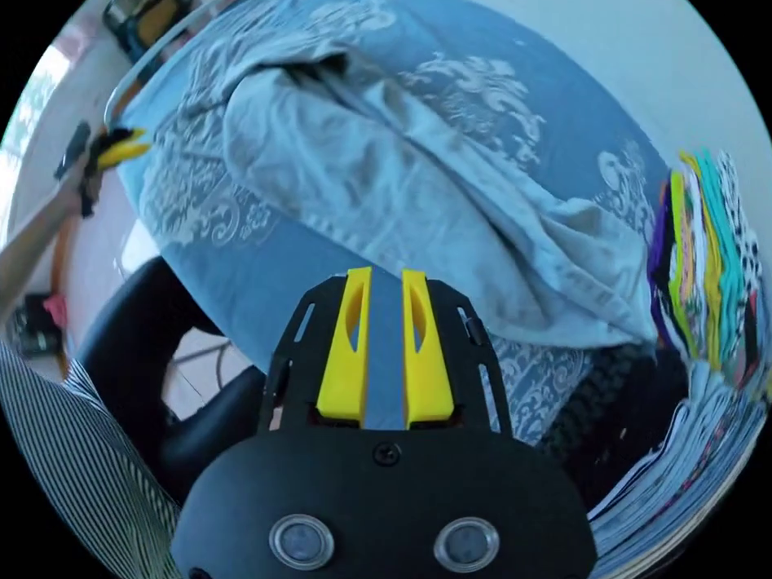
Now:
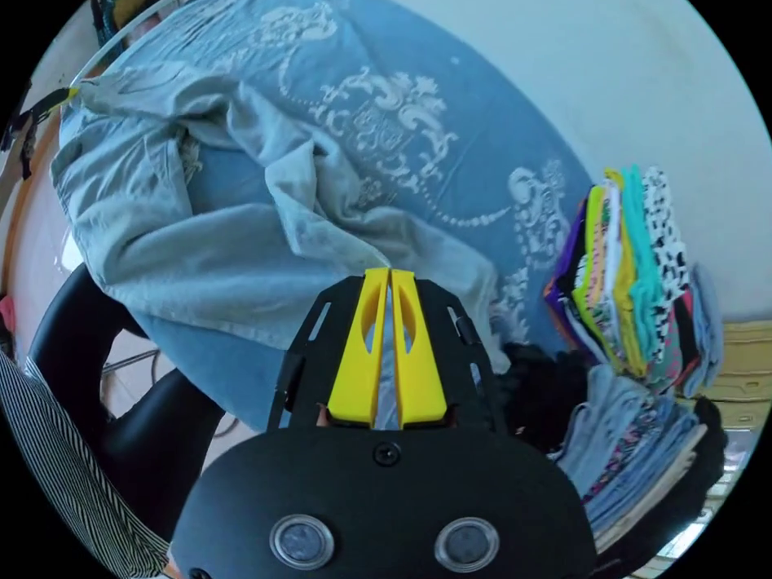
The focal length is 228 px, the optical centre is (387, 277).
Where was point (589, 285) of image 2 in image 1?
[682, 277]
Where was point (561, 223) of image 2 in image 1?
[647, 211]
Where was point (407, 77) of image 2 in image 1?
[481, 60]
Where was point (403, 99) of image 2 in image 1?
[484, 81]
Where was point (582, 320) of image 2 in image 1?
[673, 316]
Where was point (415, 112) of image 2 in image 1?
[499, 95]
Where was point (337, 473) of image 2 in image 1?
on the gripper
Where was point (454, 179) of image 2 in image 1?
[551, 163]
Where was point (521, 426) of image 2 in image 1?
[624, 427]
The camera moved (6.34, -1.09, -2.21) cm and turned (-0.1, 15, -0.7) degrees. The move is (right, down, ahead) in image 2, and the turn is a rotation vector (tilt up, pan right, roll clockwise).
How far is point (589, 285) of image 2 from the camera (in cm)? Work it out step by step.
Same point in image 1: (682, 277)
Lens distortion: too large to triangulate
Depth ≈ 31.1 cm
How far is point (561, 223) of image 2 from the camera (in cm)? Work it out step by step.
Same point in image 1: (647, 211)
Lens distortion: too large to triangulate
Depth ≈ 43.8 cm
